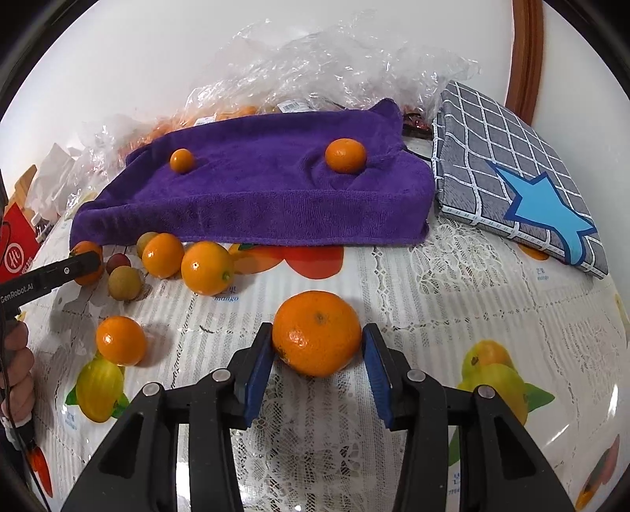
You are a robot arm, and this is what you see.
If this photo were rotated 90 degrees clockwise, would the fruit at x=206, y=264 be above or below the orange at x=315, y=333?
above
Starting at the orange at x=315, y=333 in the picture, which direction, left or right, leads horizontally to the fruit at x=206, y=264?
left
